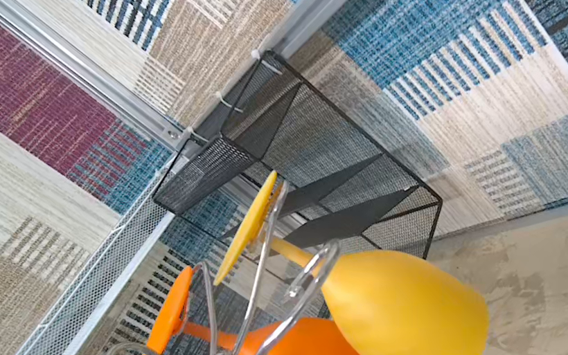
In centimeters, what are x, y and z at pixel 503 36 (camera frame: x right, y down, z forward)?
(23.2, -14.0, 46.8)

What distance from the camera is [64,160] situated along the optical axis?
2.831ft

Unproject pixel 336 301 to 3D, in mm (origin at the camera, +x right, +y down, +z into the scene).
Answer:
(36, 75, 296)

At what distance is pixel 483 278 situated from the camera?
0.59 m

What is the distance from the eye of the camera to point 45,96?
87.9 centimetres

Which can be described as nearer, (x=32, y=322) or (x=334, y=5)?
(x=334, y=5)

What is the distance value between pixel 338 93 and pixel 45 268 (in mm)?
516

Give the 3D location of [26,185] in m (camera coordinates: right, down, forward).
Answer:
(-0.377, 0.018, 0.828)

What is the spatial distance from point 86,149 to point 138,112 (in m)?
0.10

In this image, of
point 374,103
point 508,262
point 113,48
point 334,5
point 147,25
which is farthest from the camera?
point 113,48

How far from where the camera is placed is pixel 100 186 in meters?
0.88

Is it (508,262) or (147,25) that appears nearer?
(508,262)

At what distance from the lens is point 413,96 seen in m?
0.59

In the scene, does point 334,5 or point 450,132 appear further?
point 450,132

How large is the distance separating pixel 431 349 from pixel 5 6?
0.85 m

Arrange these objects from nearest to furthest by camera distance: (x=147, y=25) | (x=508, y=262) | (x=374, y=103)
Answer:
(x=508, y=262)
(x=374, y=103)
(x=147, y=25)

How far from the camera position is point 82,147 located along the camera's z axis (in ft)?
2.88

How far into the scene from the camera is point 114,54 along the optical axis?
33.19 inches

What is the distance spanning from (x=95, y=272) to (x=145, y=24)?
0.35m

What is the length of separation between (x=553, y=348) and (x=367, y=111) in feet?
1.23

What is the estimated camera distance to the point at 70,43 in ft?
2.91

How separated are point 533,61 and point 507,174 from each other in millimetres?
170

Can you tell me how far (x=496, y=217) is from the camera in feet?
2.16
